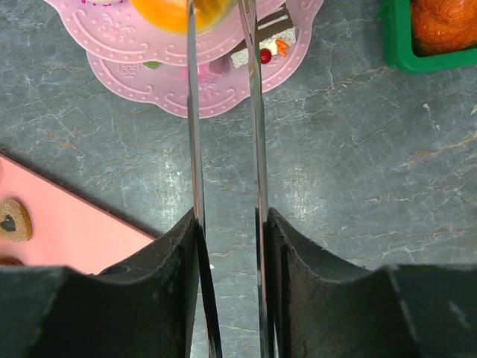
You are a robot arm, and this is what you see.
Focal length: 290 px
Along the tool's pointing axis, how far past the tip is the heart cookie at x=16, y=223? Approx. 3.8 inches.
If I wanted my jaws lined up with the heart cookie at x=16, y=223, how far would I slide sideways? 10.0 inches to the left.
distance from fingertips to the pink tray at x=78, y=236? Approx. 10.9 inches.
